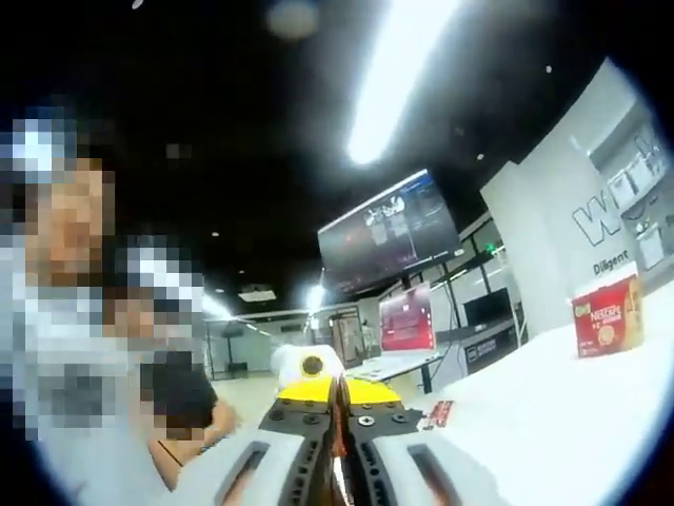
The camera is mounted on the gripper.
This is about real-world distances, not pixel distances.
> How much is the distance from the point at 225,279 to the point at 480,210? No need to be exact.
About 494cm apart.
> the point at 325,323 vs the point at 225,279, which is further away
Farther: the point at 325,323
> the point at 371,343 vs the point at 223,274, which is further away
I'd go with the point at 371,343.
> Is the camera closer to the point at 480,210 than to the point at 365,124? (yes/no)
no
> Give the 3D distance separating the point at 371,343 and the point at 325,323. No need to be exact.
About 123cm.
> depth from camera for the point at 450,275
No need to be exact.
Somewhere near 435cm.
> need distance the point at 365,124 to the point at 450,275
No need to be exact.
They're about 381cm apart.
